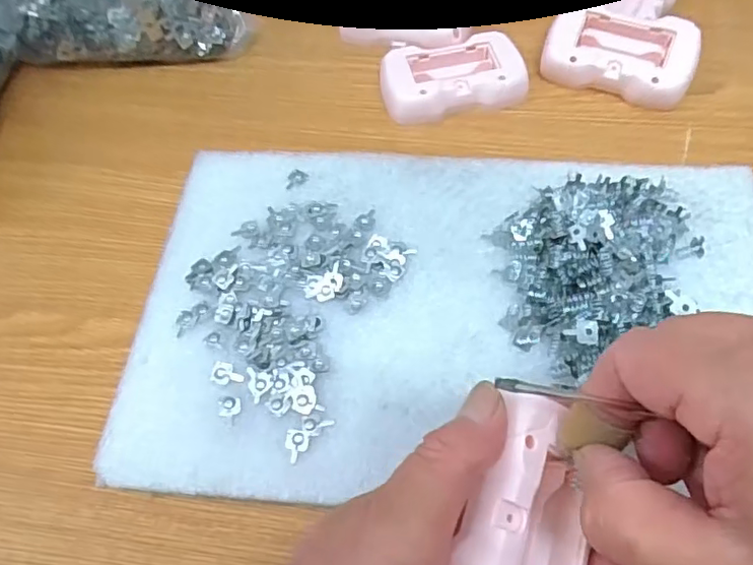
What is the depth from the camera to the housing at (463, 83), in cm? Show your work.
Edges: (381, 90), (525, 65)
Physical size parallel to the image plane ≈ 9.0 cm
Size in pixels = √((525 − 381)² + (90 − 65)²) = 146 px
Focal length ≈ 590 px
Depth = focal length × physical size / size in pixels = 590 × 9.0 / 146 = 36.4 cm
